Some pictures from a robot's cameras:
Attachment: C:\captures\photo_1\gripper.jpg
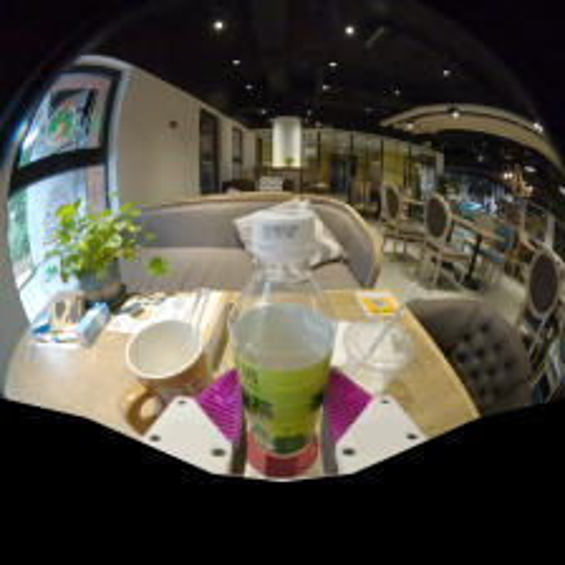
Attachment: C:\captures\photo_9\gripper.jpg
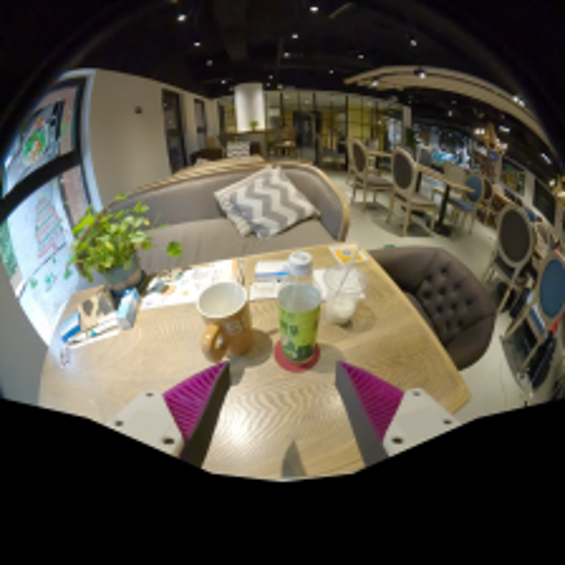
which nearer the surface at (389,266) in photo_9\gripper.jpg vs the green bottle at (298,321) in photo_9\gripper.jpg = green bottle at (298,321) in photo_9\gripper.jpg
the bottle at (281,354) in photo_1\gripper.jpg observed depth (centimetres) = 9
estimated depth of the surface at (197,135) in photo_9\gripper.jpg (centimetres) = 401
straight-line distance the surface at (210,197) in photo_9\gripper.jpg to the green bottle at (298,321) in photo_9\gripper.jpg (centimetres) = 133
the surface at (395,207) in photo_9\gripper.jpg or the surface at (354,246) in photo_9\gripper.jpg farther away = surface at (395,207) in photo_9\gripper.jpg
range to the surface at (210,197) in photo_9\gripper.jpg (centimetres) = 137
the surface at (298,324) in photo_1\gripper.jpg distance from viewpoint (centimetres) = 9
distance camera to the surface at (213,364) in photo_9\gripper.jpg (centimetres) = 40
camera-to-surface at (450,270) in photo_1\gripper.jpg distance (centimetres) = 244
